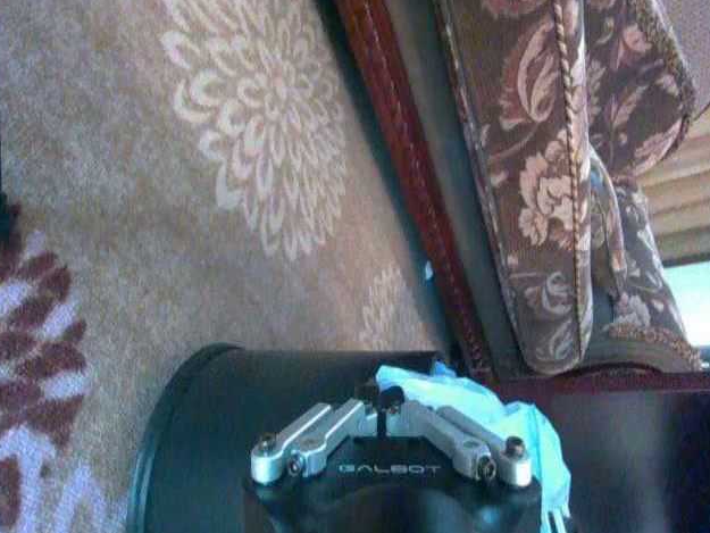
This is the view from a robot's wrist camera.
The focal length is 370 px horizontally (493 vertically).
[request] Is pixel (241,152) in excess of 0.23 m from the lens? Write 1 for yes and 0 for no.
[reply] 1
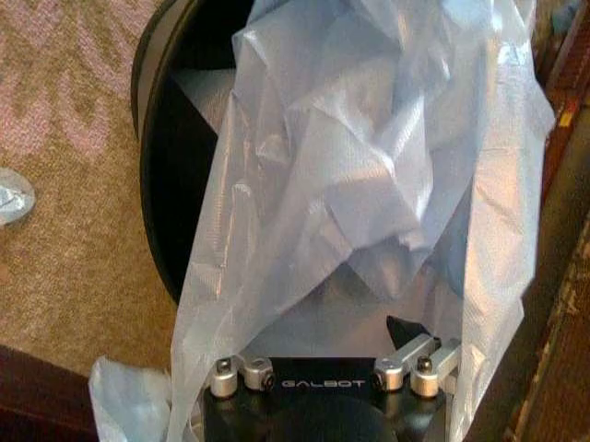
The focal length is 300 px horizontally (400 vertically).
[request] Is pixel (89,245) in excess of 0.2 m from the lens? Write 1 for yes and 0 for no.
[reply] 1
